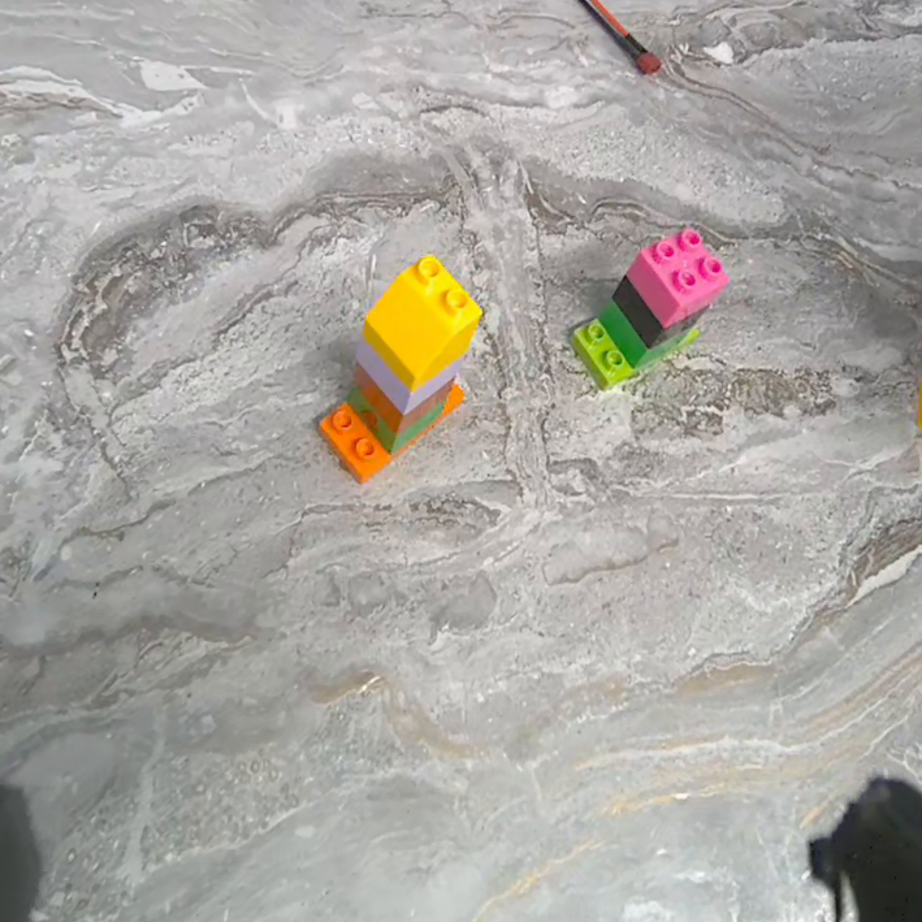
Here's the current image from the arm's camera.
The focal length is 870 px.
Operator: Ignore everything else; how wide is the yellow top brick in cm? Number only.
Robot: 4.0
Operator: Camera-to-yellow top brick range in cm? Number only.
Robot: 33.0
